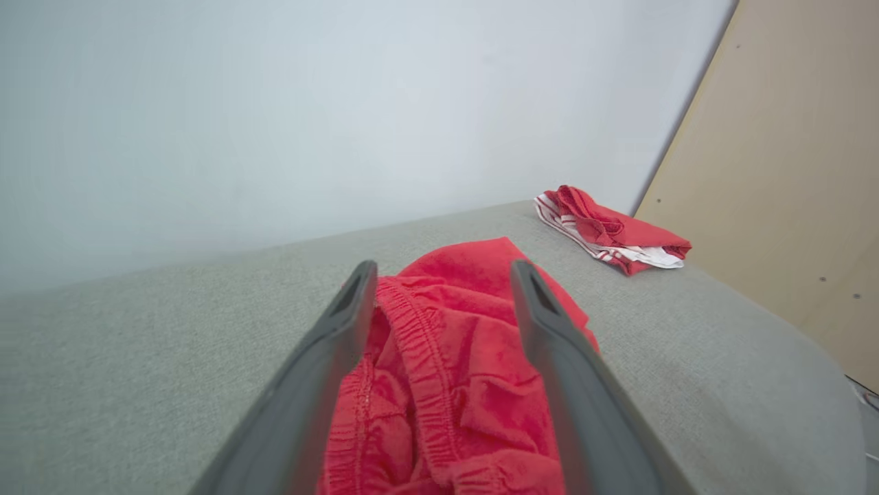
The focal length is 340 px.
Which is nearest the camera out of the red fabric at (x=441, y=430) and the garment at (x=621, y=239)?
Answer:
red fabric
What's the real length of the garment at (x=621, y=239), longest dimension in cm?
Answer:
20.0
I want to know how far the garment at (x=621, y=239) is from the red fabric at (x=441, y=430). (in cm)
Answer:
35.8
